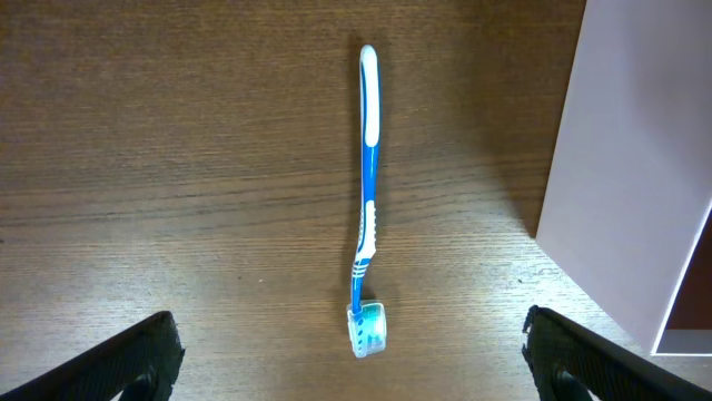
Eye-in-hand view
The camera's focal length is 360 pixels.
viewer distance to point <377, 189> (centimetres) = 21.3
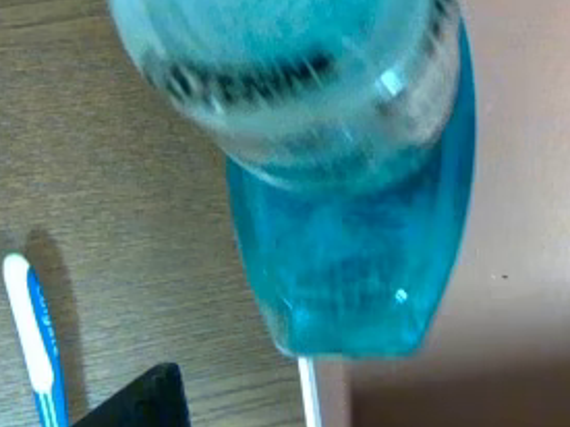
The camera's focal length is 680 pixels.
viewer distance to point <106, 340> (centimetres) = 26.5
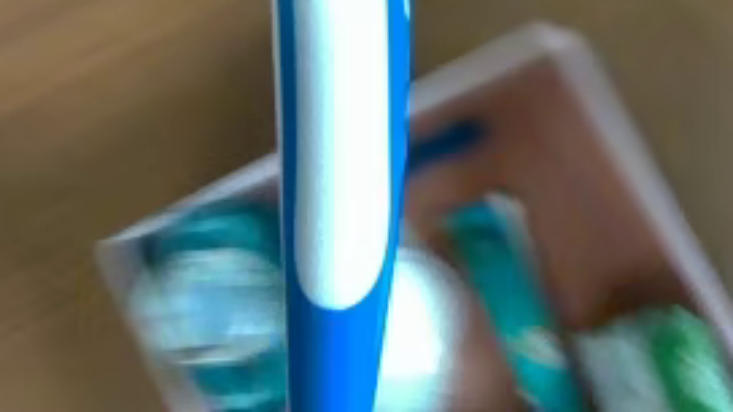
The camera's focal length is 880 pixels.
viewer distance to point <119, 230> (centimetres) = 41.4
